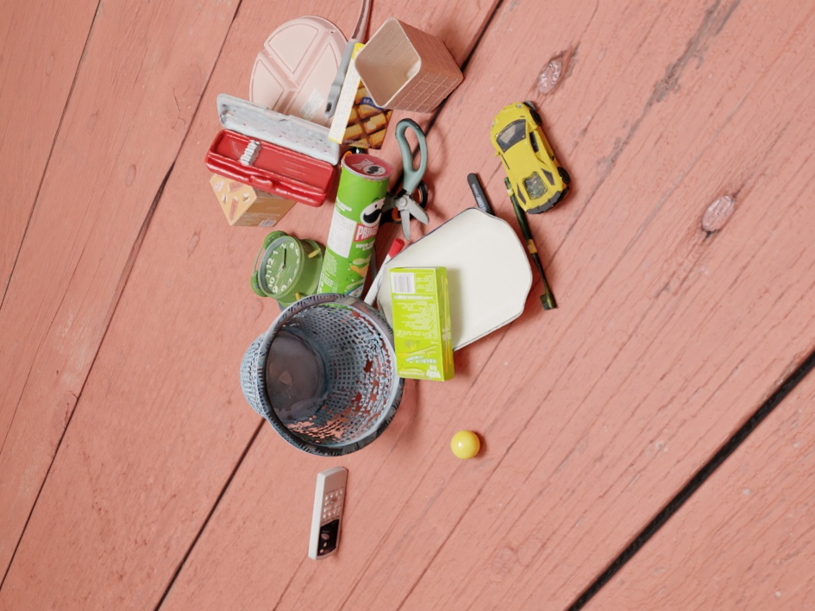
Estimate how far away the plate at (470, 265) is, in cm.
108.8
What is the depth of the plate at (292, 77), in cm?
127.1
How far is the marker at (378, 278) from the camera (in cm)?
117.8
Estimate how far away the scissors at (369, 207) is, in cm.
119.3
